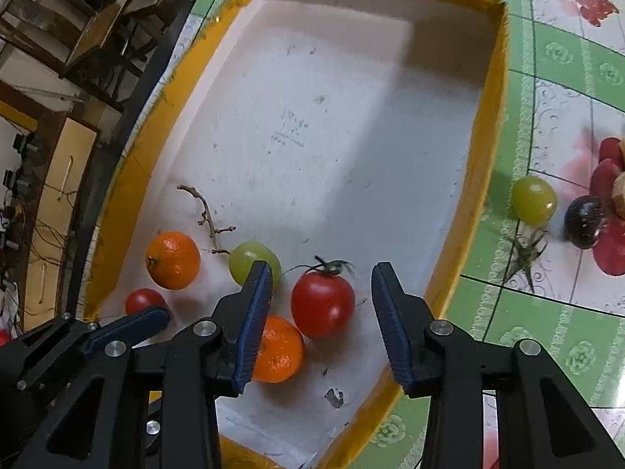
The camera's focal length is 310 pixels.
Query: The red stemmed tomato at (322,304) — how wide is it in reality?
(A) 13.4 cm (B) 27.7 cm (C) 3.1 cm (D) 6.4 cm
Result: (C)
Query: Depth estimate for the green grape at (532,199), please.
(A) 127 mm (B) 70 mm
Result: (A)
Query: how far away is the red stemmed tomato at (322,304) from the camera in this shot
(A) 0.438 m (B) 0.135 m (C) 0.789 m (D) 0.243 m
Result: (B)
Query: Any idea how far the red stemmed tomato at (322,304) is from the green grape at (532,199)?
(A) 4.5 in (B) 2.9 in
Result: (A)
